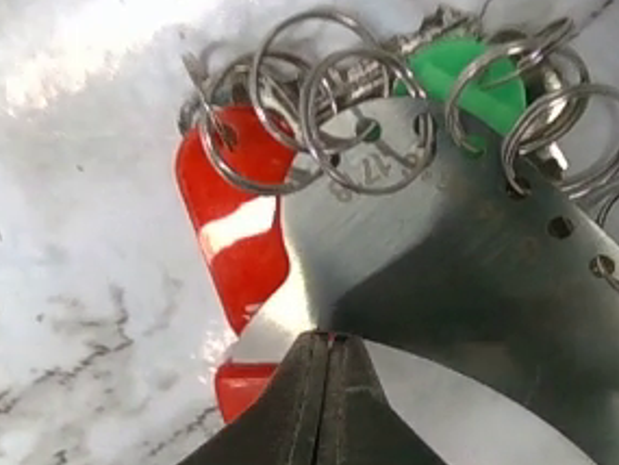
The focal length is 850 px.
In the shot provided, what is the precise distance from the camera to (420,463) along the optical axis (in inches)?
3.48

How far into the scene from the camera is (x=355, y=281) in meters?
0.153

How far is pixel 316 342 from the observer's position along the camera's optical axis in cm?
14.2

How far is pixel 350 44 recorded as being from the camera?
0.143 m

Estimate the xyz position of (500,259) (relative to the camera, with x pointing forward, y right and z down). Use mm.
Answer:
(146, 33, 5)

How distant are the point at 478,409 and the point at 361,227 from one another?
4.5 centimetres

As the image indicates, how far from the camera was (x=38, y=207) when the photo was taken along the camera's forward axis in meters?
0.162

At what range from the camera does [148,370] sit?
171 mm

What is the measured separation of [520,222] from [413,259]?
0.020 metres

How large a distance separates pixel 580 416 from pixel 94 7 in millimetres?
113

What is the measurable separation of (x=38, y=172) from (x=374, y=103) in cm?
6.4

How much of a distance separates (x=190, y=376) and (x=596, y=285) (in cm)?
8.0

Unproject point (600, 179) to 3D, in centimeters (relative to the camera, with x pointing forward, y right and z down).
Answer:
(14.4, 5.0, -0.9)

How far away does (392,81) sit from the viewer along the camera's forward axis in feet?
0.460

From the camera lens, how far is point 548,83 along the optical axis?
13.9 cm

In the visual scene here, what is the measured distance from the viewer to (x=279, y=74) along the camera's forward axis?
0.475 feet

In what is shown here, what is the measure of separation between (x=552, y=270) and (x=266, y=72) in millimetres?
60

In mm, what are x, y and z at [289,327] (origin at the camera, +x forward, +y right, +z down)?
(159, -3, 18)
